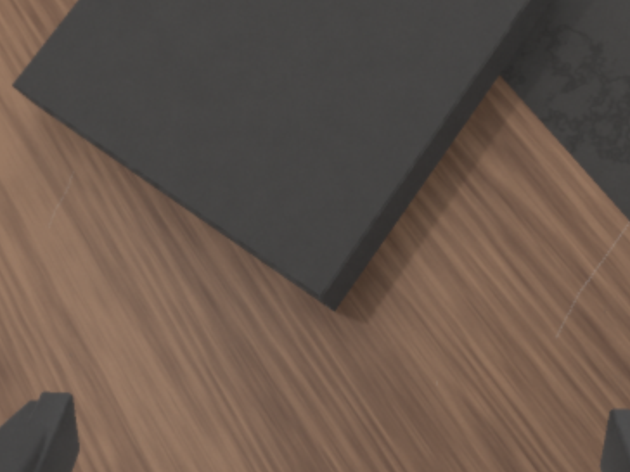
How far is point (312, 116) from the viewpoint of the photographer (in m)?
0.305

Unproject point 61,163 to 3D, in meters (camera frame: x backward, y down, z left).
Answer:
(-0.346, -0.026, 0.092)

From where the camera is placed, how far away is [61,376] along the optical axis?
0.324 metres

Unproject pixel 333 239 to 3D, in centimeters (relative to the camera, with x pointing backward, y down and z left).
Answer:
(-29.2, 0.1, -0.6)

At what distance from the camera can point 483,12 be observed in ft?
0.988

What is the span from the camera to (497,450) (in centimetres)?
28.6

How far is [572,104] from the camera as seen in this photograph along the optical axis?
0.310m

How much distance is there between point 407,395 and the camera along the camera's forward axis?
0.296 metres

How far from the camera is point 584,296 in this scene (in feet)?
0.957

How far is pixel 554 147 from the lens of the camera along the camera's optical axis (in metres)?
0.306

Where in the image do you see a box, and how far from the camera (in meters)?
[291,45], 0.314 meters
